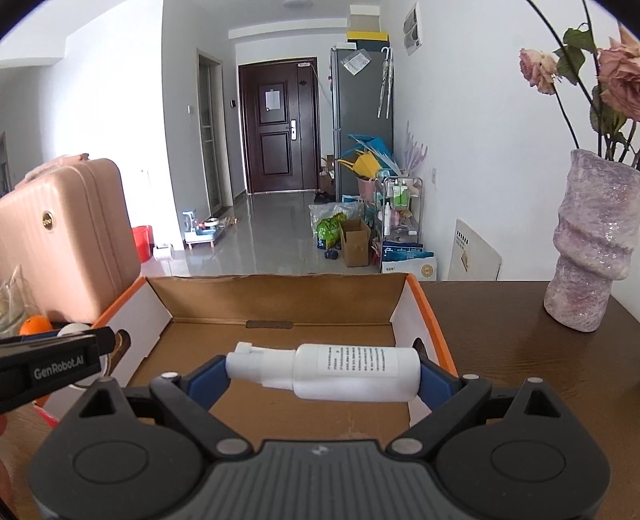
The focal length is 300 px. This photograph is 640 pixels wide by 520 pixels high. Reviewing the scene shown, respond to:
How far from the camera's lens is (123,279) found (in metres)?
0.387

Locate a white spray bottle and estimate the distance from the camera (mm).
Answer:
(340, 377), 122 mm

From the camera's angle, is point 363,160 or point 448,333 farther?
point 363,160

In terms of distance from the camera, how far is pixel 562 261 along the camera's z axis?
32.2cm

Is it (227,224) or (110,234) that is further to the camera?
(227,224)

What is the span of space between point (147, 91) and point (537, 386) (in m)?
2.915

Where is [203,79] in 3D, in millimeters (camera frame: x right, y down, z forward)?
(-1423, -2523, 2722)

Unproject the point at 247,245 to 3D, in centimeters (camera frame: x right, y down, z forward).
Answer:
(-68.4, -40.4, 268.8)

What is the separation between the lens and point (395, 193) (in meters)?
1.648

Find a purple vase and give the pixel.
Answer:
(592, 245)

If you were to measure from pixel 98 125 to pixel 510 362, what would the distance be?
3.276 meters

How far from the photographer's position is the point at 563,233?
0.299m

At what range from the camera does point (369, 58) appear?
208.4cm

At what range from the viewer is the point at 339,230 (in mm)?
2352

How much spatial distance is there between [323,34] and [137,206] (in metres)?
3.484

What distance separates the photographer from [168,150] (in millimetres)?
2175

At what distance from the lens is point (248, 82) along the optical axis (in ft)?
11.702

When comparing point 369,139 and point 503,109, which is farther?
point 369,139

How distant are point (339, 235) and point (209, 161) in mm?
2051

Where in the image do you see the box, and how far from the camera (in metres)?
[279, 296], 0.339 metres
